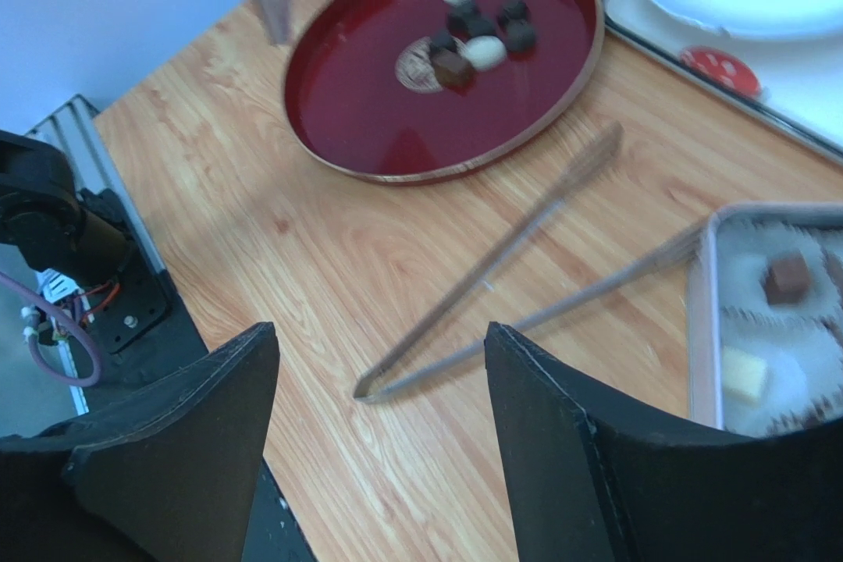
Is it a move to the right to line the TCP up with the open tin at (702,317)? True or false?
true
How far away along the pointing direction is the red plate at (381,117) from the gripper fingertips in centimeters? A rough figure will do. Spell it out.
thirty-four centimetres
